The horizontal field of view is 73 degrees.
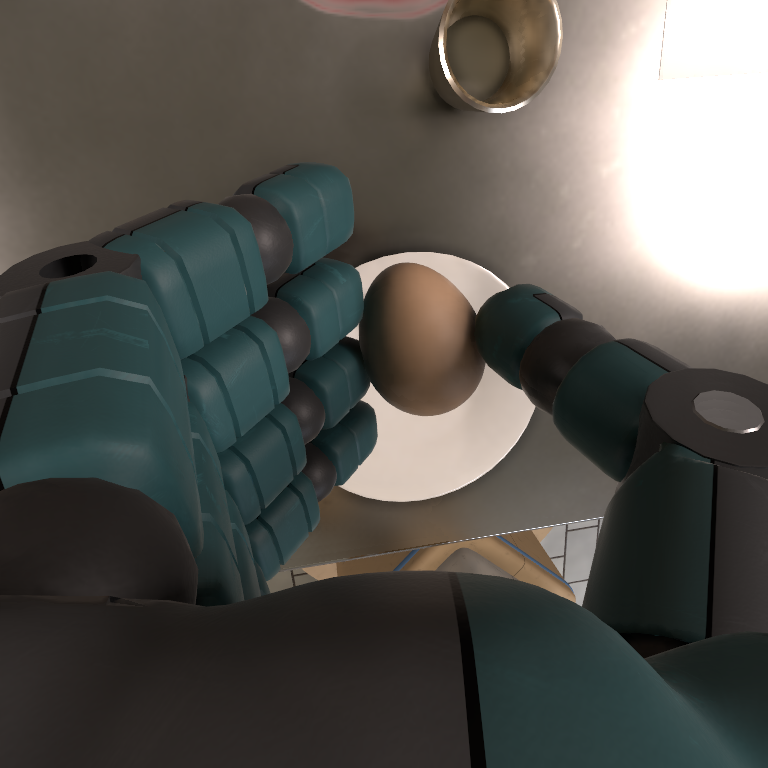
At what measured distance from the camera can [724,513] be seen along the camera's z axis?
0.09m

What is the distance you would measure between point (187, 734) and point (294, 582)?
153.1 centimetres

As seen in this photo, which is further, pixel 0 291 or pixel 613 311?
pixel 613 311

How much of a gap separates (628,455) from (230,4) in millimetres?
232

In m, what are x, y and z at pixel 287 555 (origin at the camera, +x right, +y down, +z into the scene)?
(-0.031, 0.055, 0.165)

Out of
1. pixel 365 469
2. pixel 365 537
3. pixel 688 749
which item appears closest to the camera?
pixel 688 749

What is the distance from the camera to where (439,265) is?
0.25 m

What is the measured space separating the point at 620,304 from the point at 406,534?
186 millimetres

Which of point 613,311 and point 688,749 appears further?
point 613,311

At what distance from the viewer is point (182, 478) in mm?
66

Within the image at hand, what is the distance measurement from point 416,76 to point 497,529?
261 mm

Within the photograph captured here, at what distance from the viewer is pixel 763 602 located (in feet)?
0.25

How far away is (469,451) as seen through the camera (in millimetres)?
296

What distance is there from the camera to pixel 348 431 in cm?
18.3

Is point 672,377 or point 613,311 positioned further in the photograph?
point 613,311

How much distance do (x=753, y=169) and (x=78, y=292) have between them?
1.066 feet

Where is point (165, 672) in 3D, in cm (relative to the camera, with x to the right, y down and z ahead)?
(-1.4, 1.9, 3.4)

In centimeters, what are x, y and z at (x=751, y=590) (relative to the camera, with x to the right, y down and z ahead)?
(5.5, 3.1, 7.7)

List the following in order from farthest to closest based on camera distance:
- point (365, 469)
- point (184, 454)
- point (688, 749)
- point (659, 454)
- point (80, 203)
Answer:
point (365, 469)
point (80, 203)
point (659, 454)
point (184, 454)
point (688, 749)

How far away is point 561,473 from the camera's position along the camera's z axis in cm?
32.7

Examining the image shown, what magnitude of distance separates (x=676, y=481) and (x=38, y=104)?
27.0 centimetres

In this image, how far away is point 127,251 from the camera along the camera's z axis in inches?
3.84

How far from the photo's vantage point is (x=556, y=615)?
35 mm
